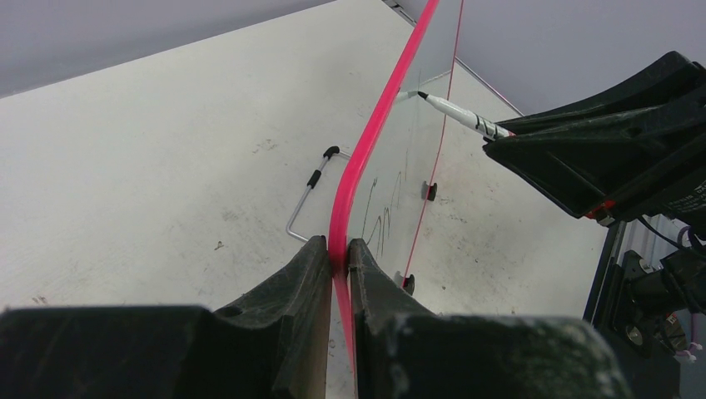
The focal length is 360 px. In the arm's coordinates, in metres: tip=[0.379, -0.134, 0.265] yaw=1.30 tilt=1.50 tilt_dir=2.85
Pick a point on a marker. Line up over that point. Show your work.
Marker: pixel (469, 120)
Spot straight below the gripper: (338, 244)
Error right in the image ≈ 0.087 m
Error up in the image ≈ 0.110 m
Image right, in the arm's axes = (cos(yaw), sin(yaw)) = (cos(1.30), sin(1.30)) = (0.267, 0.964)
Image up, in the arm's axes = (-sin(yaw), cos(yaw)) = (-0.964, 0.267)
Move = error right * image right + error up * image up = 0.087 * (0.267, 0.964) + 0.110 * (-0.964, 0.267) = (-0.083, 0.113) m
Target = tip + move = (0.379, -0.134) + (-0.083, 0.113) = (0.296, -0.021) m
Distance to move = sqrt((-0.083)^2 + 0.113^2) = 0.140 m
Lined up already (within 0.02 m)? 0.140 >= 0.02, so no
